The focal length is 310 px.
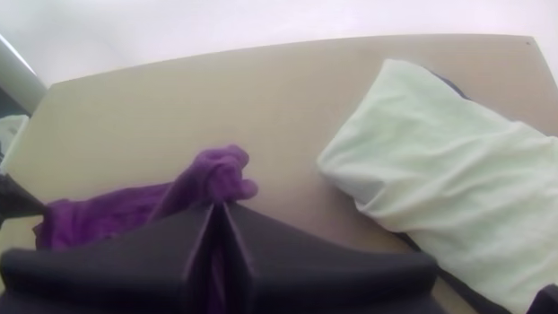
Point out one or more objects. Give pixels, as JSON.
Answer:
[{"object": "t-shirt", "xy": [214, 174]}]

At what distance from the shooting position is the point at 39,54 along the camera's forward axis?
32.85 inches

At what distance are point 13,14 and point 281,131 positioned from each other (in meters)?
1.007

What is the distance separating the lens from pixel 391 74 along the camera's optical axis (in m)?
0.313

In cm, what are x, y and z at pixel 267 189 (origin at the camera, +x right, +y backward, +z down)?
(-1.3, -37.6, 4.0)

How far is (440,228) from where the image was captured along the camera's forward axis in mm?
246

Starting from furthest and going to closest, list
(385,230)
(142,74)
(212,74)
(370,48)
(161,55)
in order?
1. (161,55)
2. (142,74)
3. (212,74)
4. (370,48)
5. (385,230)

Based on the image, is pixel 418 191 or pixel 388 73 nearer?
pixel 418 191

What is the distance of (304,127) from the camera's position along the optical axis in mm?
406

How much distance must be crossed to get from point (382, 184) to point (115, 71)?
64.9 cm

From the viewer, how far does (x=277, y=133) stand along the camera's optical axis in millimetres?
414

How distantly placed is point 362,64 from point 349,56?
0.029m

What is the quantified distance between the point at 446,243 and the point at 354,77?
0.266 meters

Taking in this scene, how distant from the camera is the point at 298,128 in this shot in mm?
408

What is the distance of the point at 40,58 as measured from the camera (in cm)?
86.1

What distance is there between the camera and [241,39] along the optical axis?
642mm

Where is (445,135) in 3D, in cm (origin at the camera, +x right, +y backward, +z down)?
(16.3, -26.7, -1.6)

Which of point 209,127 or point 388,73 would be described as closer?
point 388,73
